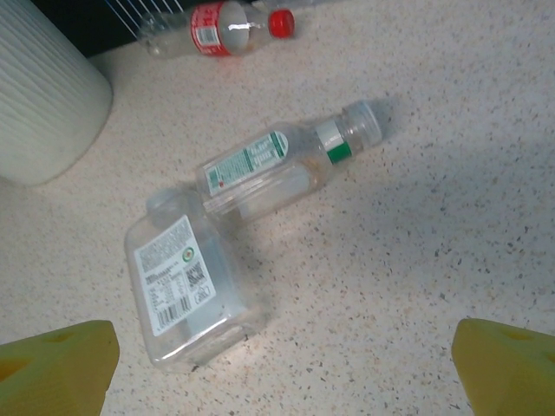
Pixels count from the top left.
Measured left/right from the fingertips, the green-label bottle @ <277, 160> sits 0.3 cm to the left.
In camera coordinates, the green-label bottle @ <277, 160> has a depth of 27.3 cm.
